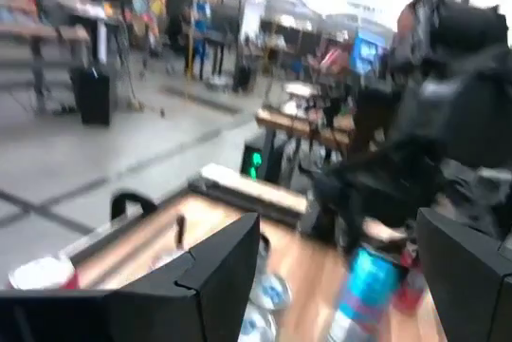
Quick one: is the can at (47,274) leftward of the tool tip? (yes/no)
Yes.
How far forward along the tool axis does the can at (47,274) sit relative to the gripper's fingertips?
Roughly 0.192 m.
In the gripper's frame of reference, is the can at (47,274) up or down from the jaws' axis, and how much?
Down: 0.172 m.
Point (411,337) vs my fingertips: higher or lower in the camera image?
Lower.
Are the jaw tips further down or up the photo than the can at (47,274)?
Up.
